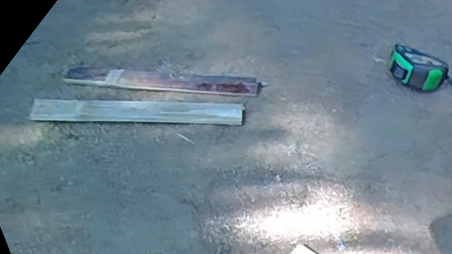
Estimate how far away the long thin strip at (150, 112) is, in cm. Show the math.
Opposite edges: (31, 109), (242, 114)
Real size ≈ 30.0 cm
Apparent size = √((242 - 31)² + (114 - 109)²) = 211 px
Focal length ≈ 480 px
Depth = focal length · real size / apparent size = 480 · 30.0 / 211 = 68.2 cm
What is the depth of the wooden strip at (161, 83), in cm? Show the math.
Opposite edges: (65, 74), (260, 87)
Real size ≈ 30.0 cm
Apparent size = √((260 - 65)² + (87 - 74)²) = 195 px
Depth = focal length · real size / apparent size = 480 · 30.0 / 195 = 73.8 cm
